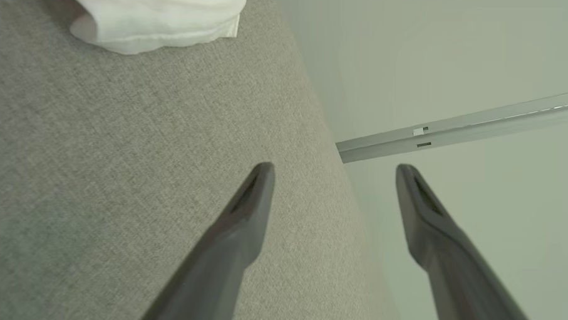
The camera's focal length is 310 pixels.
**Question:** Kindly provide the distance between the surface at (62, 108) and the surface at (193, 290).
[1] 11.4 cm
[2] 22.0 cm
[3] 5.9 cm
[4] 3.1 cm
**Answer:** 1

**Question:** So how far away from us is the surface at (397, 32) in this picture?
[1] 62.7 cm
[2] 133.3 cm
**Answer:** 1

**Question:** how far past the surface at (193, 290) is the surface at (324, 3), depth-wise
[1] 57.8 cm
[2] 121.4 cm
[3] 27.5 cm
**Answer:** 1

